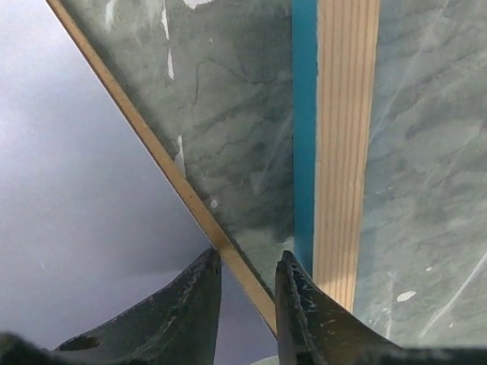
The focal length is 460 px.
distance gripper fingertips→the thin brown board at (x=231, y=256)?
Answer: 0.9 centimetres
